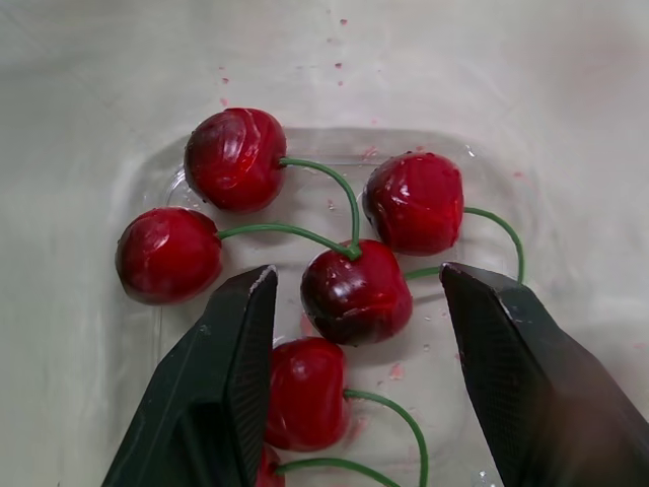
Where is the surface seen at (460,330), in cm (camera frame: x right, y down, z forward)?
(3.4, 2.2, 10.0)

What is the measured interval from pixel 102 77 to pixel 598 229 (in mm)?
178

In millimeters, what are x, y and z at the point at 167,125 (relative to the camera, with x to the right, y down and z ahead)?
(-54, -41, 134)

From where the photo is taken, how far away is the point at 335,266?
11.2cm

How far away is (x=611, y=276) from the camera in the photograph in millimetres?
132

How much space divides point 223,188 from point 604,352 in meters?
0.131

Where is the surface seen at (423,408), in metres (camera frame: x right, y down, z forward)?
(0.030, 0.050, 0.122)

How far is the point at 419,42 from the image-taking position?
0.143 metres

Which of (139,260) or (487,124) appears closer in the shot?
(139,260)

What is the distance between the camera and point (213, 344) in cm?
6.8

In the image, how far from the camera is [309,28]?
0.142 metres

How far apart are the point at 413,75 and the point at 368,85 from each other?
1.7 centimetres

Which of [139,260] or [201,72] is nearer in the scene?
[139,260]

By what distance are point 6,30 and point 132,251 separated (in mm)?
99

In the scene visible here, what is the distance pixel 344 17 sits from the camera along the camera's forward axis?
0.143 metres

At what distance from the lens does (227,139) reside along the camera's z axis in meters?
0.114

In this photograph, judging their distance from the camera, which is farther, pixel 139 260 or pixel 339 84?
pixel 339 84

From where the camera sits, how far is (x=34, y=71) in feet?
0.439

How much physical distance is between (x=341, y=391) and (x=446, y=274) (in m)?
0.045

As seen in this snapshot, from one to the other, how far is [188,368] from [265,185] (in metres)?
0.065

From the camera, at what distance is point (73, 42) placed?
0.136m
